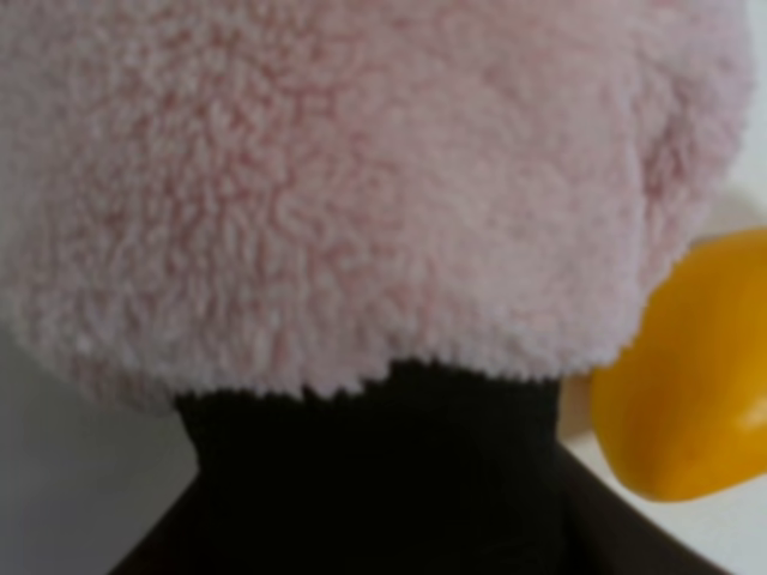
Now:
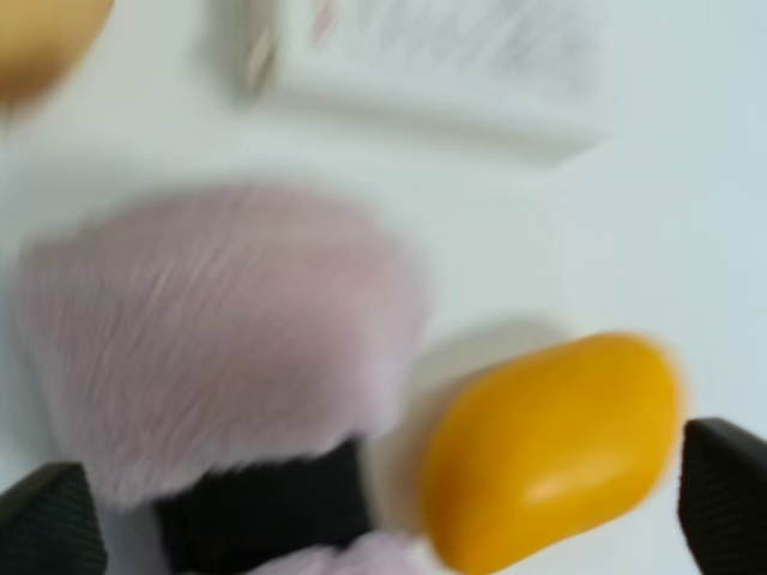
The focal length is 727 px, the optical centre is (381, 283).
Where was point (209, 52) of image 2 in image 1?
out of view
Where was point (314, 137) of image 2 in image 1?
out of view
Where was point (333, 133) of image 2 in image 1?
out of view
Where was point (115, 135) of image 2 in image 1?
out of view
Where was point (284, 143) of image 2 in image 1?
out of view
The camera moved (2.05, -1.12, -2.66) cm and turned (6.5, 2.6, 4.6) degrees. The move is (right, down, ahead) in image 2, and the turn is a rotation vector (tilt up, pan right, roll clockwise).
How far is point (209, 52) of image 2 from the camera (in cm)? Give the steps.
Match in image 1: out of view, so can't triangulate
Depth by eye ≈ 18.2 cm
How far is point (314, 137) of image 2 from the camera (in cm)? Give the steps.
Match in image 1: out of view, so can't triangulate
Depth by eye ≈ 19.4 cm
